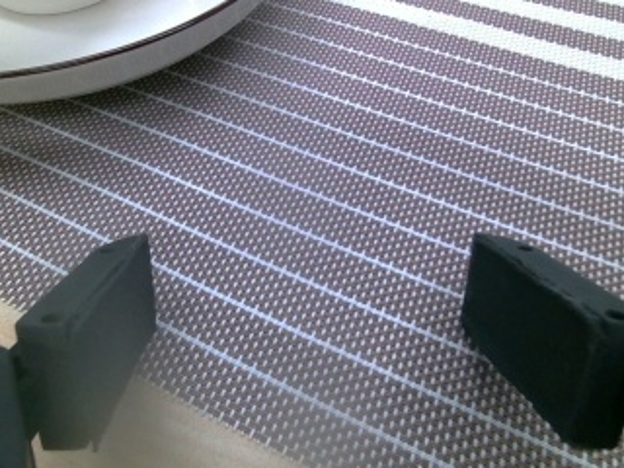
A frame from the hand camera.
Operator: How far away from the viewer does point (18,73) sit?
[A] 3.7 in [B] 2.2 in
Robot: A
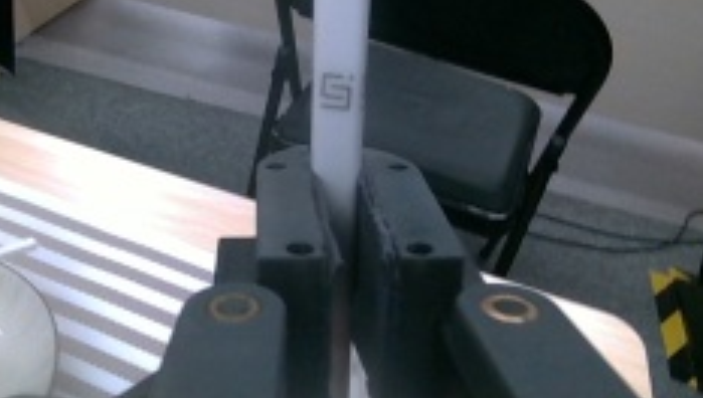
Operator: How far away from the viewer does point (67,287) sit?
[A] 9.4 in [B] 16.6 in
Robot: B
